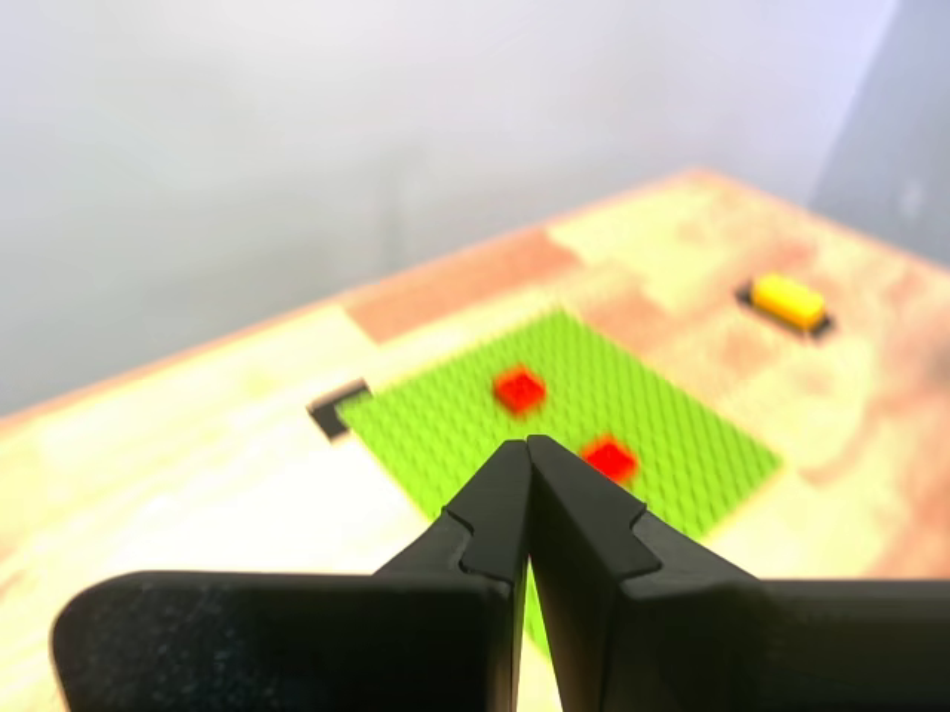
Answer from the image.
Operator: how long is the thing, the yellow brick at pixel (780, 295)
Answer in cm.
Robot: 8 centimeters
